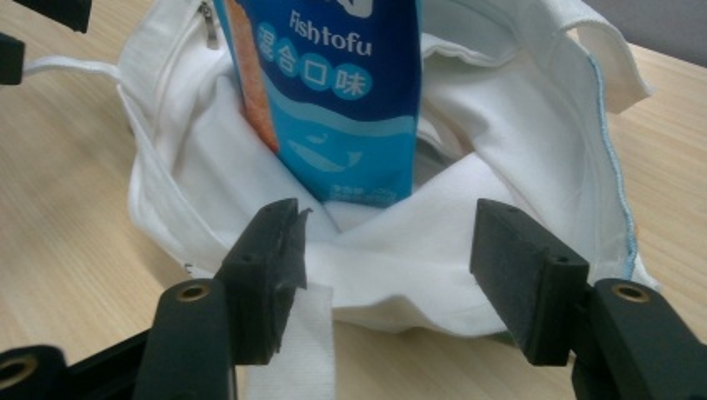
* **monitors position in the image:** can't see any monitors
* **the surface at (124, 34) depth value:** 35.2 cm
* **cloth (x, y):** (456, 234)
